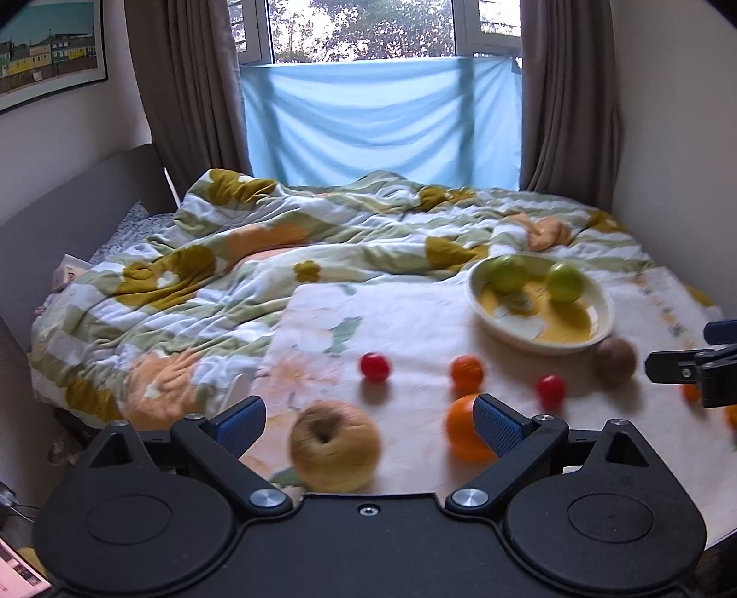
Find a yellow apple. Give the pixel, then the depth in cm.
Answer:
(335, 444), 21.8 cm

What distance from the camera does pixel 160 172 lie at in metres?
1.268

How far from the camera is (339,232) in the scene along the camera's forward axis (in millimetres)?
945

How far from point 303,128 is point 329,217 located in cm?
74.3

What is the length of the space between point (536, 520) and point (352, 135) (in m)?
1.593

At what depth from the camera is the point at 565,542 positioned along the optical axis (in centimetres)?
4.4

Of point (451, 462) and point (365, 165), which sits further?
point (365, 165)

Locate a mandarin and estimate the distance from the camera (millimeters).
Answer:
(468,372), 296 millimeters

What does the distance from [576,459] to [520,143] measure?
165.0cm

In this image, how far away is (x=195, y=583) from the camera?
37 mm

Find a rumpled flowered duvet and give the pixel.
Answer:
(221, 275)

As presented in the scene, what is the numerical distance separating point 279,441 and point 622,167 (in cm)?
152.5

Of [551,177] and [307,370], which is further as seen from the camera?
[551,177]

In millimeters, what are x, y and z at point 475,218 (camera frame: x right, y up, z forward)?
(331, 326, 1011)

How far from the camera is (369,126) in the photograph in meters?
1.347

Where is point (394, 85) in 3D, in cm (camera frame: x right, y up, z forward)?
(10.9, 101.9, 122.2)

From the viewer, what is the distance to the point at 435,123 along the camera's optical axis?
1.312m

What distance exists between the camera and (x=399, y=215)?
1.081m

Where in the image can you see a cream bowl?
(476,301)

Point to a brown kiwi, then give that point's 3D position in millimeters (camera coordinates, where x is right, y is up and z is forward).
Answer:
(615,359), at (244, -37, 277)

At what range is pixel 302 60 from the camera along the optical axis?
1174mm

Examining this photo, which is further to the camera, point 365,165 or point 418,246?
point 365,165
